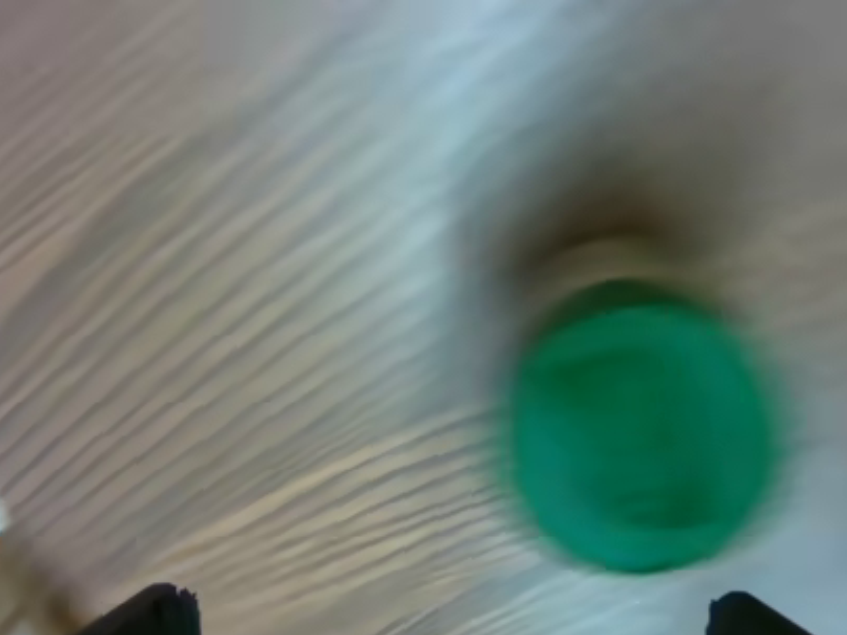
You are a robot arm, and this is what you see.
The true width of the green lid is 6.7 cm.
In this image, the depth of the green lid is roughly 16.0 cm.
